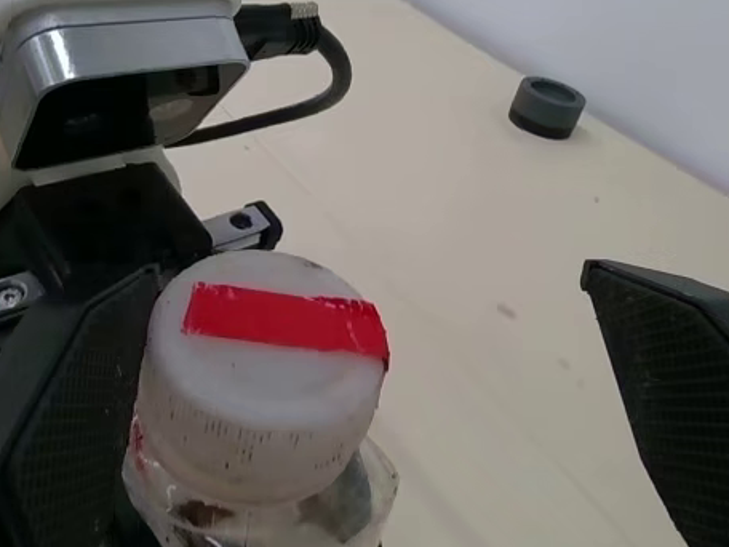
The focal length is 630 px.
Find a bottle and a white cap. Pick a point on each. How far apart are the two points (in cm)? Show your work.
Bottle: pixel (256, 475), depth ≈ 9.3 cm
White cap: pixel (251, 423), depth ≈ 9.0 cm
Offset in the image plane ≈ 0.9 cm
Depth offset = 9.3 - 9.0 = 0.3 cm
Straight-line distance = sqrt(offset in the image plane^2 + depth offset^2) = sqrt(0.9^2 + 0.3^2) = 0.9 cm
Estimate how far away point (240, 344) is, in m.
0.098
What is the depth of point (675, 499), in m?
0.078
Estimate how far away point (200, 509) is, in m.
0.104
